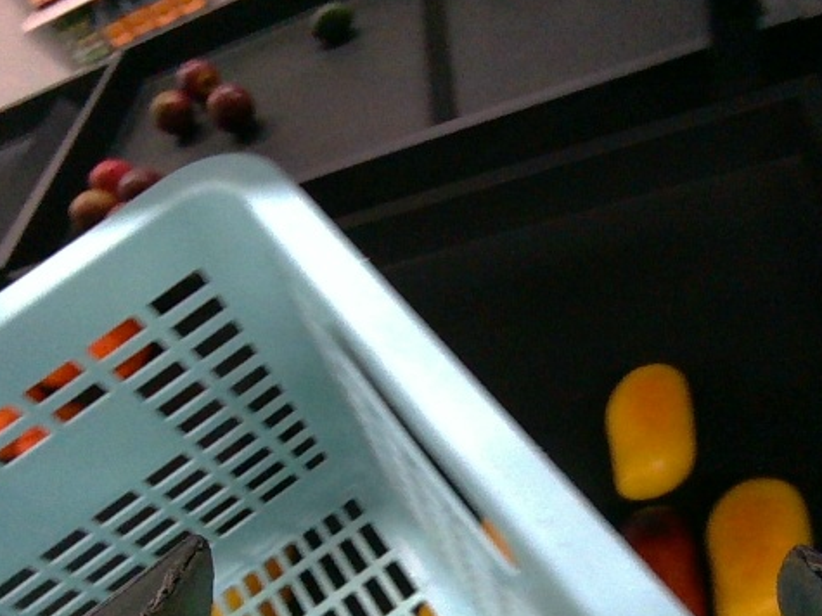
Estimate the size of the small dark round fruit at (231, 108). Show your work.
Real size ≈ 7.5 cm
Opposite edges: (231, 83), (231, 130)
Apparent size = 130 - 83 = 47 px
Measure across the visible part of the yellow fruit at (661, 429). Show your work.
Real size ≈ 6.8 cm
Opposite edges: (607, 438), (694, 424)
Apparent size = √((694 - 607)² + (438 - 424)²) = 88 px
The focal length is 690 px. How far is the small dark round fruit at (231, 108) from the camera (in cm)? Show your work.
Depth = focal length · real size / apparent size = 690 · 7.5 / 47 = 110.1 cm
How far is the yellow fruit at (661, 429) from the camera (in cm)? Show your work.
Depth = focal length · real size / apparent size = 690 · 6.8 / 88 = 53.3 cm
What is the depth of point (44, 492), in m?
0.308
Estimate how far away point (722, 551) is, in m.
0.473
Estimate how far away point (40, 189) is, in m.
1.190
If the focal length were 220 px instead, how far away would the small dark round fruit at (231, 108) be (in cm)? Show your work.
Depth = focal length · real size / apparent size = 220 · 7.5 / 47 = 35.1 cm
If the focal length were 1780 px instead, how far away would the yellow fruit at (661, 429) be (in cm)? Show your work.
Depth = focal length · real size / apparent size = 1780 · 6.8 / 88 = 137.5 cm
